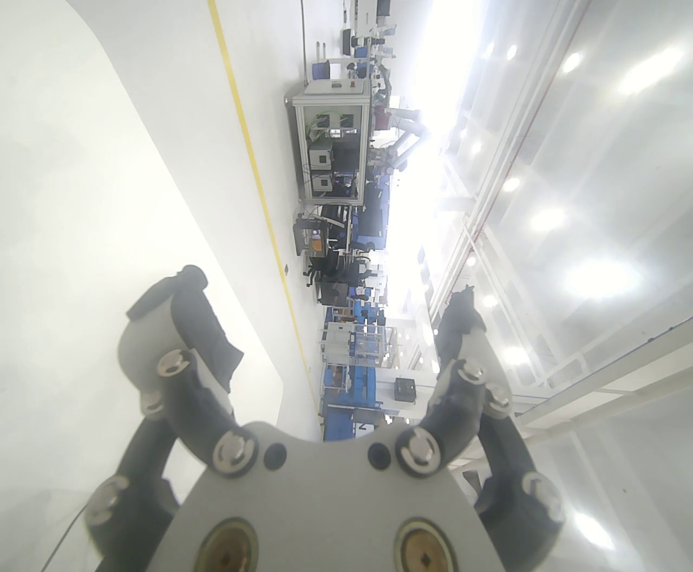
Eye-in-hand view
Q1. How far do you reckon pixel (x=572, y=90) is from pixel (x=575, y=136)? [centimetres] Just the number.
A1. 75.9

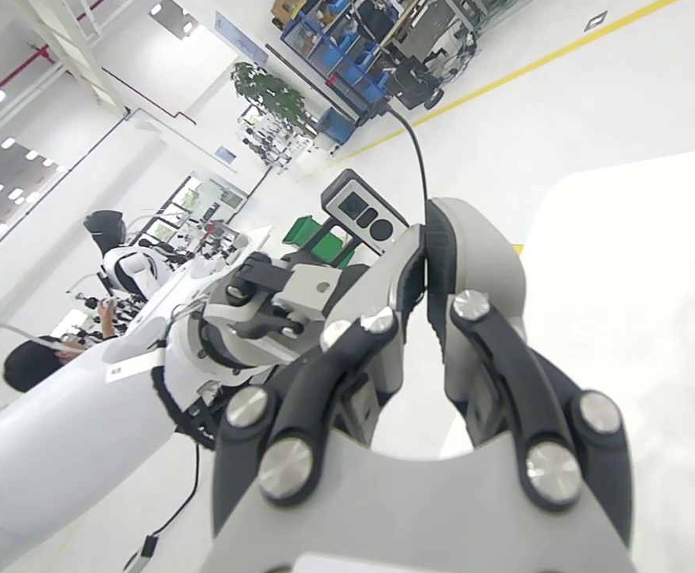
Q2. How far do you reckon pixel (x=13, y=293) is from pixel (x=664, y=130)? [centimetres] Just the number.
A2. 798.6

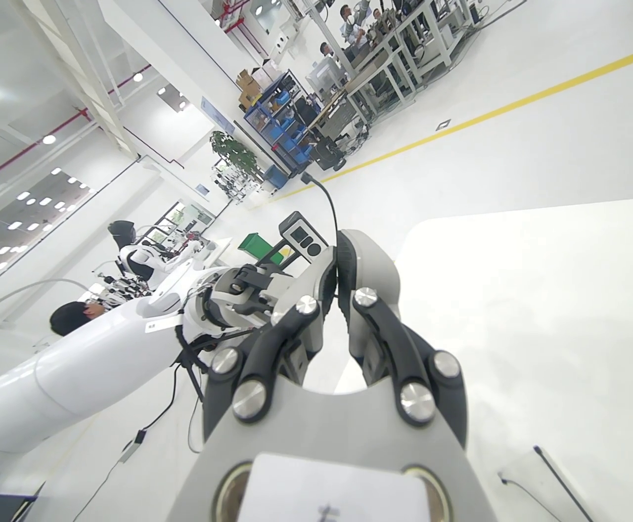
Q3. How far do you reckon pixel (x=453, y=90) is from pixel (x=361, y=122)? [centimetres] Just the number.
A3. 158.7

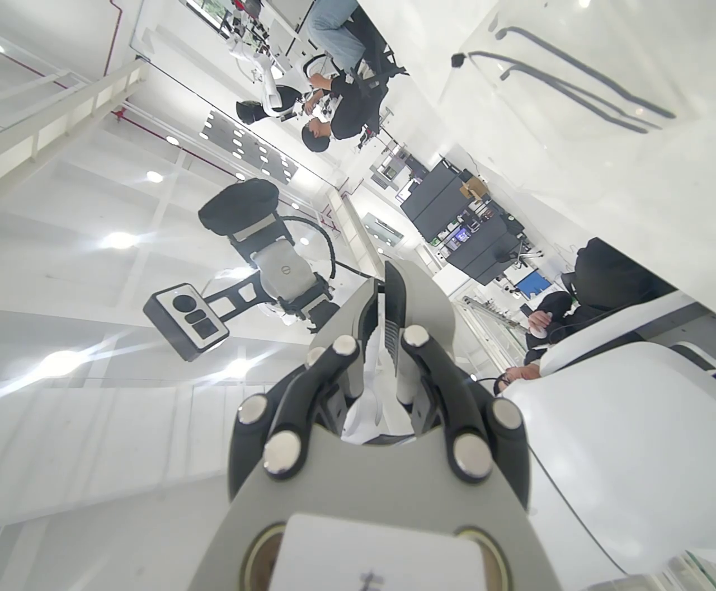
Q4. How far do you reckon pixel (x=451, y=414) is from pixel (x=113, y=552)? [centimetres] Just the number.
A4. 469.7

